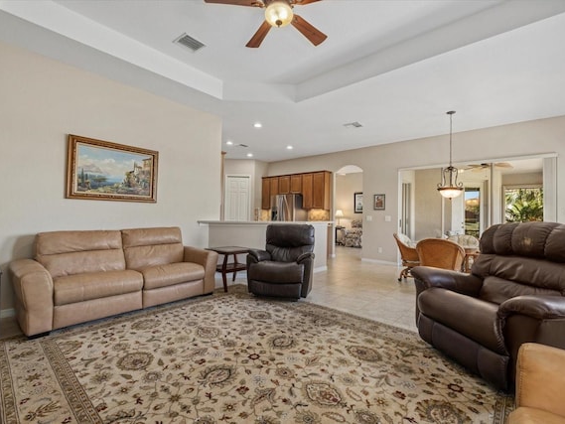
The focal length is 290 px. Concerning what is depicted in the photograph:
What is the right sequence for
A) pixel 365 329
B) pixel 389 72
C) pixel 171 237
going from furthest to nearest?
pixel 171 237, pixel 389 72, pixel 365 329

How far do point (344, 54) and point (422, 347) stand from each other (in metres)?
3.28

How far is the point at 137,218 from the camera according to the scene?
13.5ft

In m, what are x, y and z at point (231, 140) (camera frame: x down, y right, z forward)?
(-1.67, -1.18, 6.70)

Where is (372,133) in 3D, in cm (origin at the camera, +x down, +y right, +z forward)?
(-164, 189, 600)

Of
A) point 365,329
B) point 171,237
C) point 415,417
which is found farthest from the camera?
point 171,237

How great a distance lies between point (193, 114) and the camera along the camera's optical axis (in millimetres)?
4744

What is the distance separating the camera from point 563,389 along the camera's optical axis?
40.2 inches

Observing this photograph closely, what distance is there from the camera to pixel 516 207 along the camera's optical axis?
8.77m

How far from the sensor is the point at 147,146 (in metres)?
4.19

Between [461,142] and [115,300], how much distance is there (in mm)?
6434

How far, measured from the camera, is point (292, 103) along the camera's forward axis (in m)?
4.39

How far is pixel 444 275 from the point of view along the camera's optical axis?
252 centimetres

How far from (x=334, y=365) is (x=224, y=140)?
5.64m

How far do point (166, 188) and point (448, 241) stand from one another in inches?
167

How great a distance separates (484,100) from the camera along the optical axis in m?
4.24

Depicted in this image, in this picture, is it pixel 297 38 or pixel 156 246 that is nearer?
pixel 297 38

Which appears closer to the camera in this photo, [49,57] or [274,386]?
[274,386]

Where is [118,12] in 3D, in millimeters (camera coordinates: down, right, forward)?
(-1970, -1617, 2831)

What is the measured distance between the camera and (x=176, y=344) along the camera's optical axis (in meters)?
2.44

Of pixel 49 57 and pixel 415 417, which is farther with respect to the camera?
pixel 49 57

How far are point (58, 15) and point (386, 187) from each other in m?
6.31

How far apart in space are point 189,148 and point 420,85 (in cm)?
352
